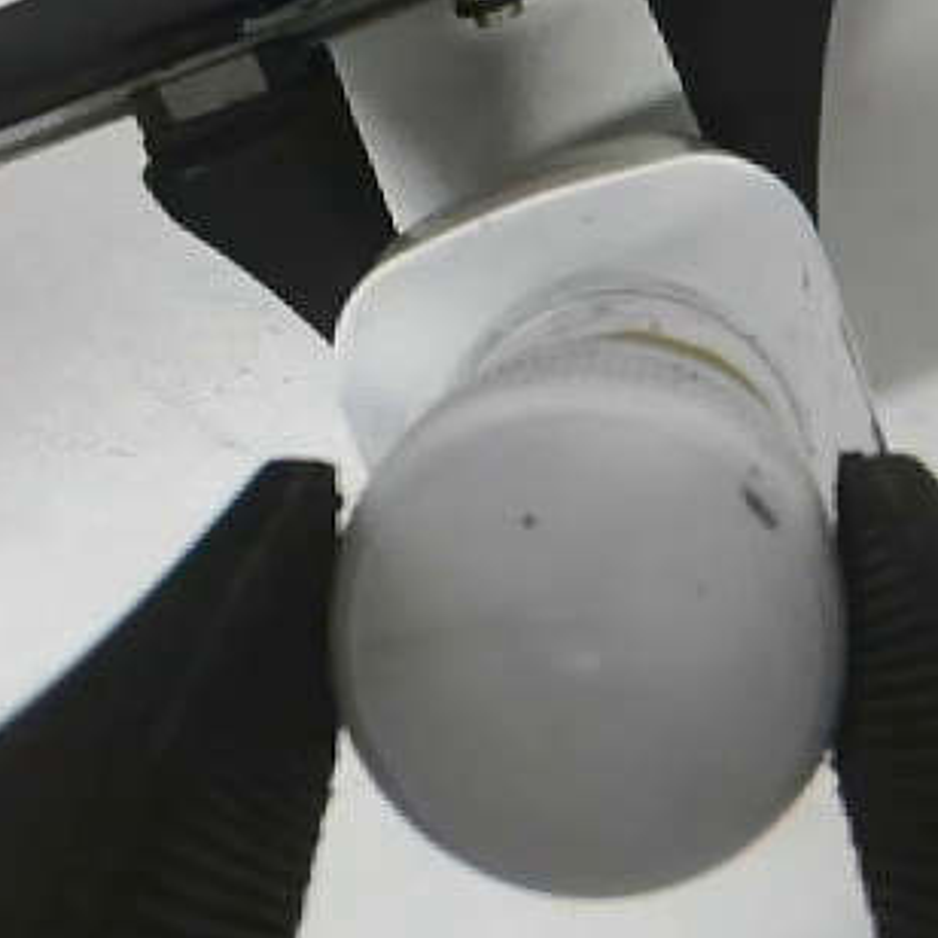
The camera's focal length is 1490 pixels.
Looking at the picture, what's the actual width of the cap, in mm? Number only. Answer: 36
